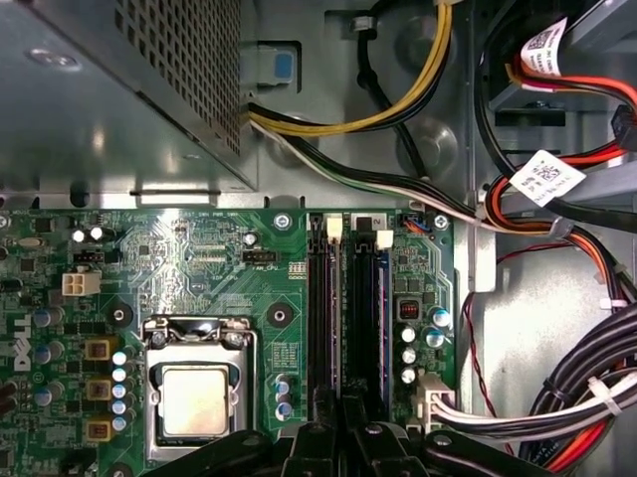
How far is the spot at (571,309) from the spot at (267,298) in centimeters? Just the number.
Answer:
15.2
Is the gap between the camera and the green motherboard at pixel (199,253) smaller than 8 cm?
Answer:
no
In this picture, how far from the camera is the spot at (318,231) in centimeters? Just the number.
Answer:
17.8
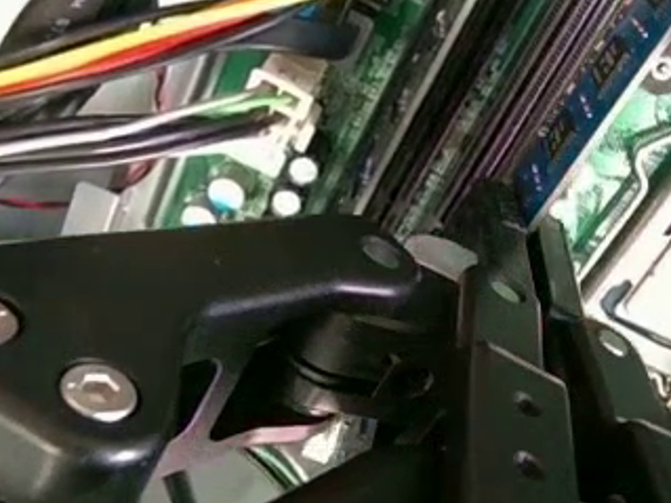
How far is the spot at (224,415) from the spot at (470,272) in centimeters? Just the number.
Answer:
4.2
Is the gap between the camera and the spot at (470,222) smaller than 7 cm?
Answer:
no
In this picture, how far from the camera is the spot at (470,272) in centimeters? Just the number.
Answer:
12.7
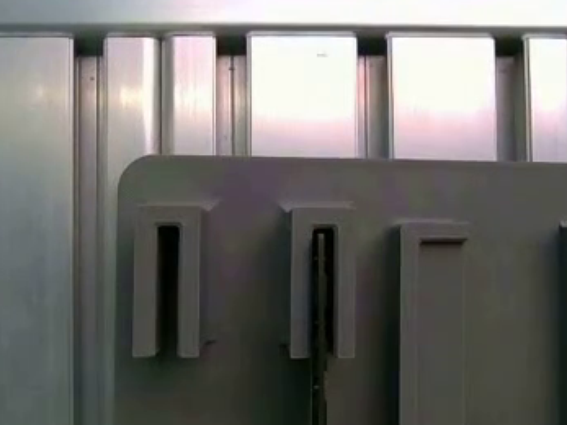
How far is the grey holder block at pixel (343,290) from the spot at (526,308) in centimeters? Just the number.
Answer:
5.8
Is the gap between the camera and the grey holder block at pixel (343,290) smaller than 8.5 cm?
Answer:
no
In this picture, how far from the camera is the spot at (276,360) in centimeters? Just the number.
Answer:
17.1
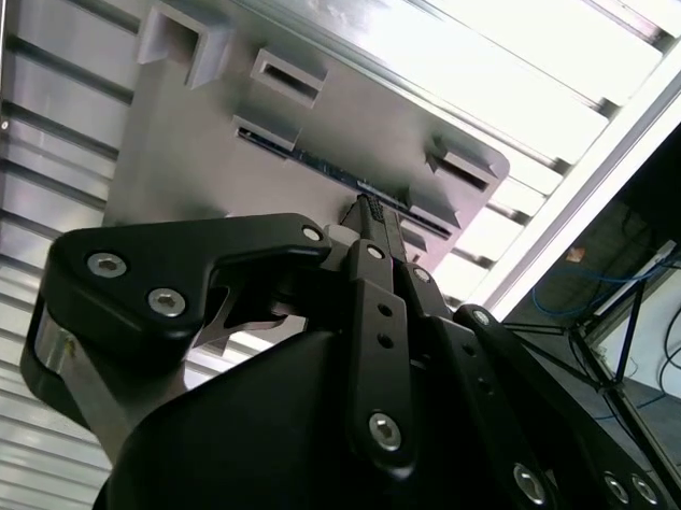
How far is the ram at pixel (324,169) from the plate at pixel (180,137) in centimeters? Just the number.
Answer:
9.0
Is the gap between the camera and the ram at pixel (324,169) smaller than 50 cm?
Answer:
yes
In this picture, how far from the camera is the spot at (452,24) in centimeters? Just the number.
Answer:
22.3
